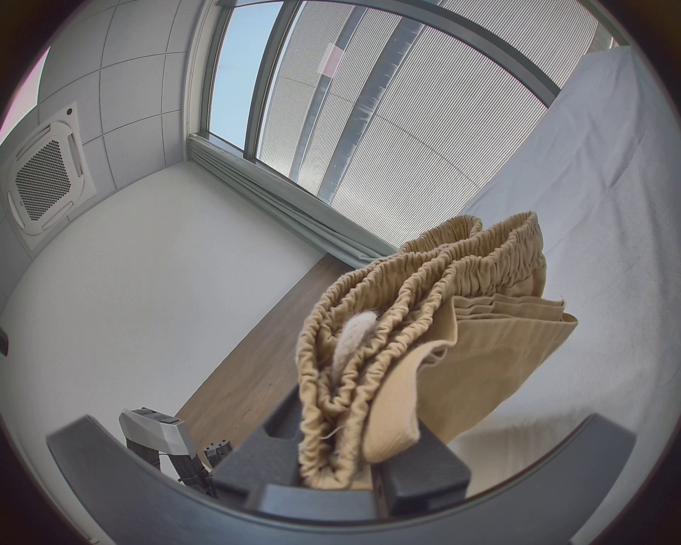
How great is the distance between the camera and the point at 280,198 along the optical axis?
1.30 meters

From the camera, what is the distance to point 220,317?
89.7 centimetres

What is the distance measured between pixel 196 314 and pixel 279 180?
3.474ft

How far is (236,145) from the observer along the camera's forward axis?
1.45 meters

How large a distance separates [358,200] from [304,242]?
539mm

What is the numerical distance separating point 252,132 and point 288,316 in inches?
59.22

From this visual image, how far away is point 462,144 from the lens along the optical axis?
72.2cm

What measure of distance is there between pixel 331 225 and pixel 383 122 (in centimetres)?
71.9

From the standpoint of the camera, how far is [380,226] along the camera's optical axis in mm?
1201

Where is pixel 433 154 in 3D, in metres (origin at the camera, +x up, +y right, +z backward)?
(0.640, 0.508, -0.824)

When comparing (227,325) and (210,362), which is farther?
(227,325)

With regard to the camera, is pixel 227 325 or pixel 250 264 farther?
pixel 250 264

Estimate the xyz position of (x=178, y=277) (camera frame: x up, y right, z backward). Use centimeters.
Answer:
(-2.9, -99.8, -91.1)

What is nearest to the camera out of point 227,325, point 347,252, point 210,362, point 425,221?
point 210,362

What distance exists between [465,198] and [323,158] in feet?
2.96

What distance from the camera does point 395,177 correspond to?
98.8 cm

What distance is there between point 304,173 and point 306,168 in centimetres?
4.4

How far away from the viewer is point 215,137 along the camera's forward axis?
1471 mm

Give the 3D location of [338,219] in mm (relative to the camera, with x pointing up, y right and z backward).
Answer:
(363, -4, -1208)

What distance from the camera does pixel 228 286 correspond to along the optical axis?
101.7cm

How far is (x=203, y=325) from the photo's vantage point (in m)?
0.83

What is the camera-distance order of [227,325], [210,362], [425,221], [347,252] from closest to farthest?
[210,362] → [227,325] → [425,221] → [347,252]
